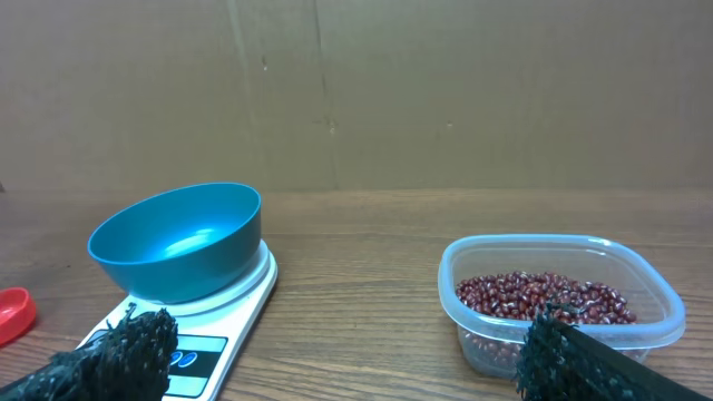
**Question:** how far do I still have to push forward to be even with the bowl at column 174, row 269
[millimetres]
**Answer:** 182 millimetres

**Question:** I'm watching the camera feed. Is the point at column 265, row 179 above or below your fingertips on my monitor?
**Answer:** above

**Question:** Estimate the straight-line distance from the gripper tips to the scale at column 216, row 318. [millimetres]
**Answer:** 292 millimetres

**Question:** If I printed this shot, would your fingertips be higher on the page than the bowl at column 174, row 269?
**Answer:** no

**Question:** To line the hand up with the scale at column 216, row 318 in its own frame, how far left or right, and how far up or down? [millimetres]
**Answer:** left by 132 millimetres / down by 175 millimetres

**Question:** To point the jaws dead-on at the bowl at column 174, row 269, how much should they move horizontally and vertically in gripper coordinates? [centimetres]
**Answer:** left by 15.4 centimetres / down by 11.1 centimetres

